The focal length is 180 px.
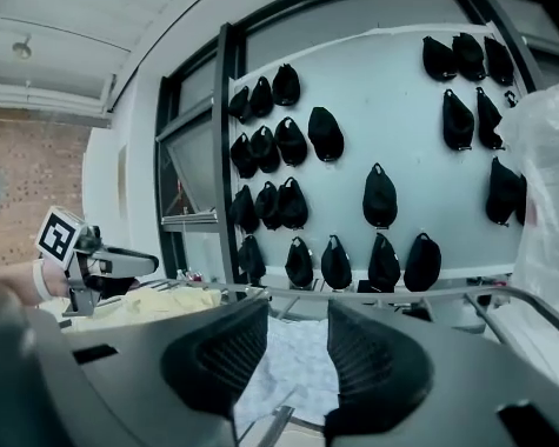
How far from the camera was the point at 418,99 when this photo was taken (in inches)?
21.20

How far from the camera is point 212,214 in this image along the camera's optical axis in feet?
3.720

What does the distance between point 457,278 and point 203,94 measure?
7.159 ft

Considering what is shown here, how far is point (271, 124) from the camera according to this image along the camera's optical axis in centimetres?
92.4

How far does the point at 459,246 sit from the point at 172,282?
1.264 meters

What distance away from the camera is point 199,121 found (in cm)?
119.8

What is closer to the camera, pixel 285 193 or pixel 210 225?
pixel 285 193

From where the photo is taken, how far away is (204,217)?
1181 mm

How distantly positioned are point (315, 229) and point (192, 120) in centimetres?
121.3

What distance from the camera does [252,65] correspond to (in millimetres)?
1041

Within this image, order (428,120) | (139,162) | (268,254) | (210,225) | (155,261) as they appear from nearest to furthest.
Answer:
(155,261) → (428,120) → (268,254) → (210,225) → (139,162)

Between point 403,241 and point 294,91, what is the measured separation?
0.910 m

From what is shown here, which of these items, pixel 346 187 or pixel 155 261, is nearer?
pixel 155 261

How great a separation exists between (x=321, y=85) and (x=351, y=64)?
188mm

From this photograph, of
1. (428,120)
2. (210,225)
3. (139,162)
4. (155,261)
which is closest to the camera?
(155,261)

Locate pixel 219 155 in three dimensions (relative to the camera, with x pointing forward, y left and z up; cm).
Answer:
(99.7, 36.0, 39.7)

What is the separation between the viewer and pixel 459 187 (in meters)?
0.515

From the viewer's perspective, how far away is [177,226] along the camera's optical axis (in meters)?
1.389

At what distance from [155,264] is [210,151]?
127.9 centimetres

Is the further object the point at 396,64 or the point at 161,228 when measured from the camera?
the point at 161,228

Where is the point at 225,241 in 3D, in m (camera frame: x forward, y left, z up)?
(1.051, 0.324, -0.109)

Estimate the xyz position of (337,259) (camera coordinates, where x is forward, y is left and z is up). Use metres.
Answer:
(0.778, -0.261, -0.166)

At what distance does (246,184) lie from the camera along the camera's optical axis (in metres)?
1.061
